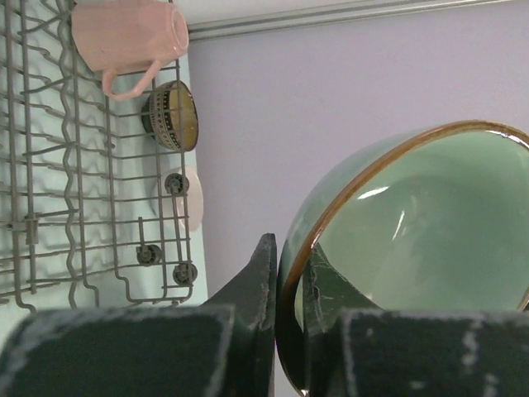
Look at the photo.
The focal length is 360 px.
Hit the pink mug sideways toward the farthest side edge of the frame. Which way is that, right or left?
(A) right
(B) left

A

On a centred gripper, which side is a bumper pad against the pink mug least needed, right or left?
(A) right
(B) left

A

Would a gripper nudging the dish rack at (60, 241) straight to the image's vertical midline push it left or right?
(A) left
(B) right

B

